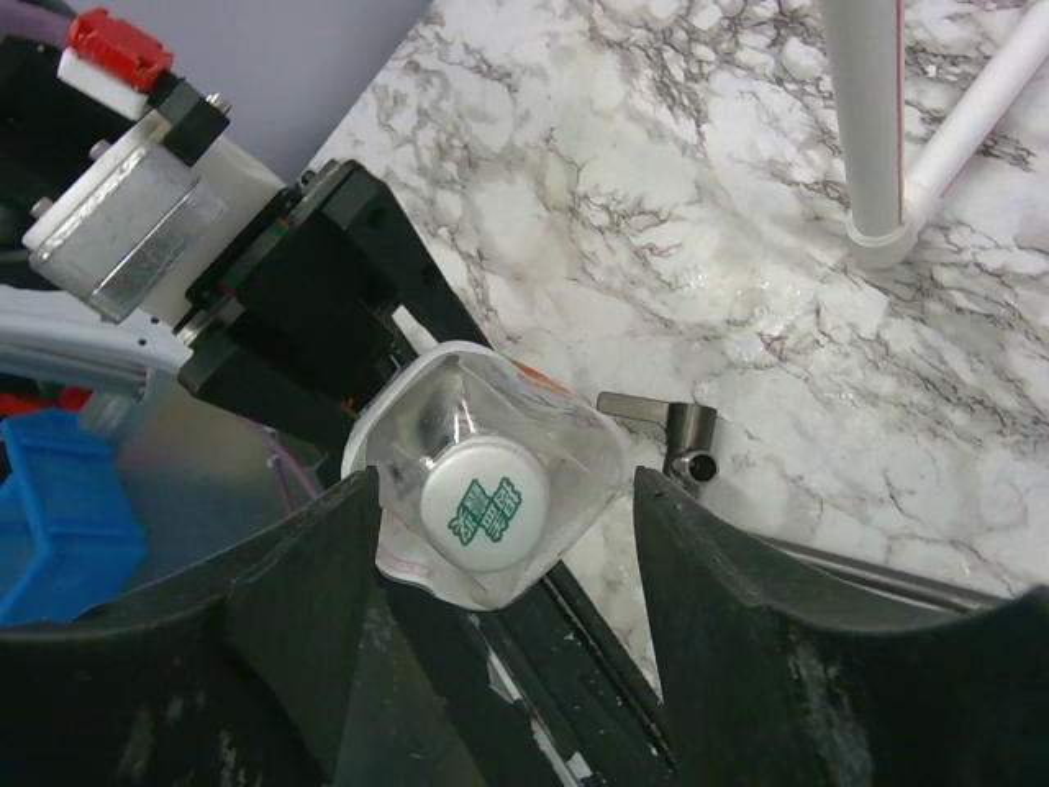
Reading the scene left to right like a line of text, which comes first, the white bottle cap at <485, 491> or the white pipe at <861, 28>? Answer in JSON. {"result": "the white bottle cap"}
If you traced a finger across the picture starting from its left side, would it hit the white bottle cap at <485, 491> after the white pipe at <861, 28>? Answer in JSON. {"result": "no"}
